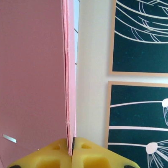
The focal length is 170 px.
What is the Euclidean distance between the spot at [94, 42] and the spot at [121, 2] in inches? 5.9
In three-dimensional space, how far apart are the spot at [147, 32] and the spot at [143, 146] in inches? 14.2
Judging from the image, how far is the spot at [130, 21] from the spot at [140, 13] in inches? 1.5
Tell me the distance from the viewpoint to the spot at [140, 13]. Answer in inches. 21.1
How far away from the viewer does the spot at [94, 42] sit in inches? 22.2
